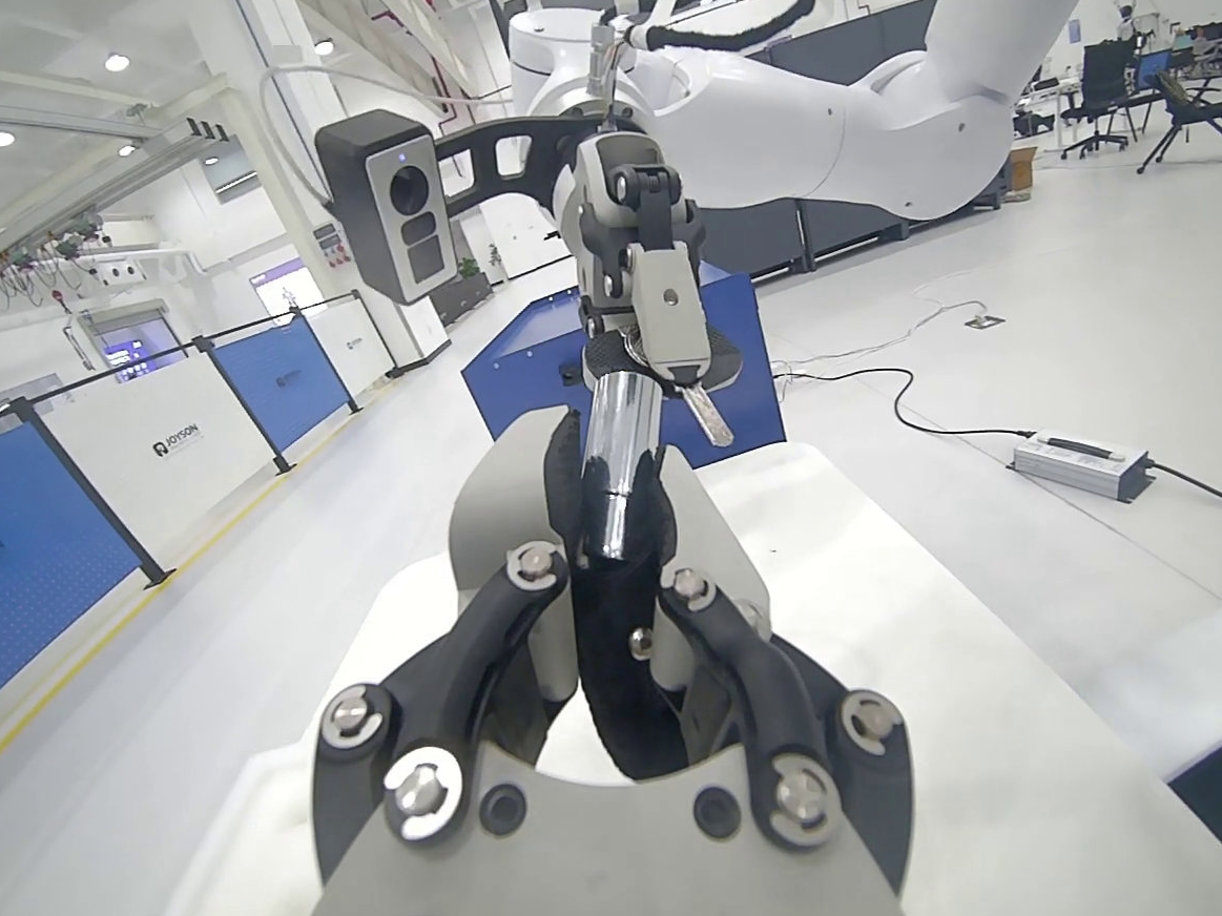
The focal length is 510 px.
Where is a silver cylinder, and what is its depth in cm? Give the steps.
Pixel: (626, 400)
Edge pixels: (608, 557), (631, 372)
Apparent size = sqrt((631 - 608)^2 + (557 - 372)^2) = 186 px
Actual size: about 4.5 cm
Depth = focal length * actual size / apparent size = 510 * 4.5 / 186 = 12.3 cm
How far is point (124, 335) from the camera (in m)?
4.815
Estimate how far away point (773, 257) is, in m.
3.849
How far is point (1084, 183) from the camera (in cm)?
372.8
